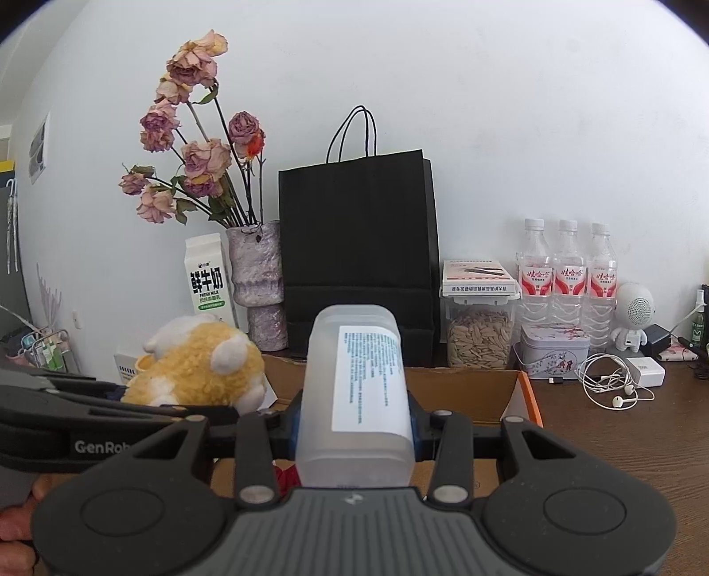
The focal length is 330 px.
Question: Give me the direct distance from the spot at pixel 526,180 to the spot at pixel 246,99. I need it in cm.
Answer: 59.2

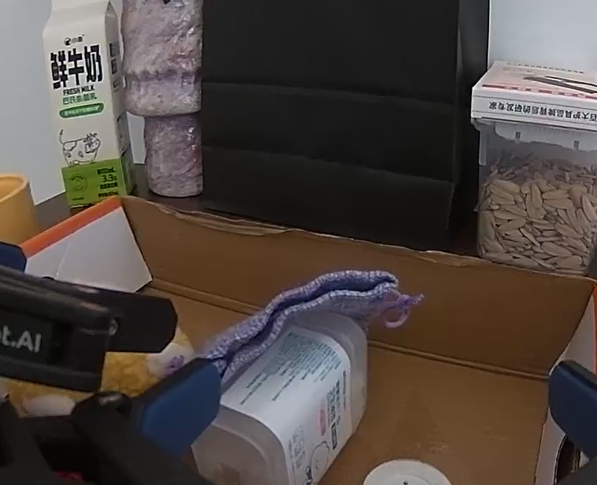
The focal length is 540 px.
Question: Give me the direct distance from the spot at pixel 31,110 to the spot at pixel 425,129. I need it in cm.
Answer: 74.4

